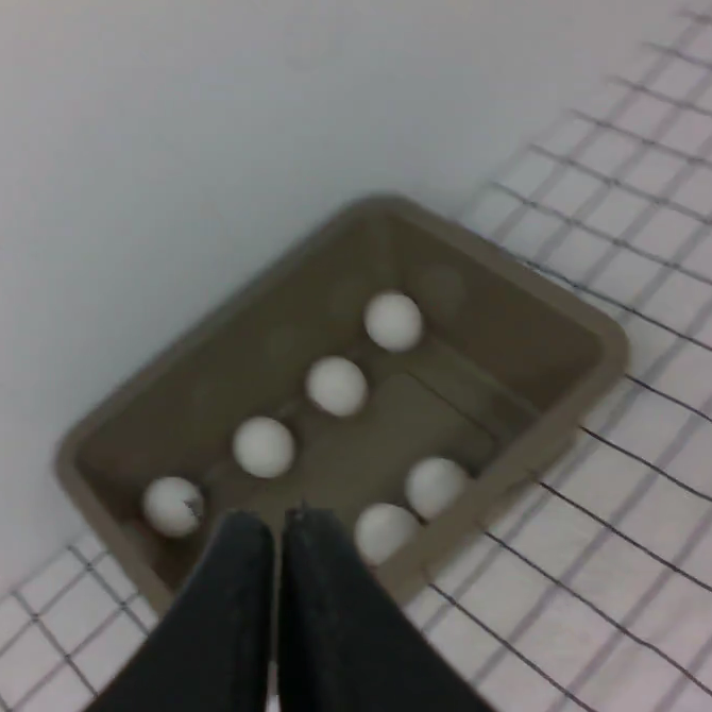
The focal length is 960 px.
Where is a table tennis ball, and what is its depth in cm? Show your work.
Location: (338, 389)
Endpoints: (309, 372), (364, 399)
Span in the image = sqrt((364 - 309)^2 + (399 - 372)^2) = 61 px
Actual span: about 4.1 cm
Distance = focal length * actual span / span in the image = 960 * 4.1 / 61 = 64.5 cm
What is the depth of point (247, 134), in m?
0.57
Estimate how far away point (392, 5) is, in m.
0.60
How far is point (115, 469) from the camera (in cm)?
60.7
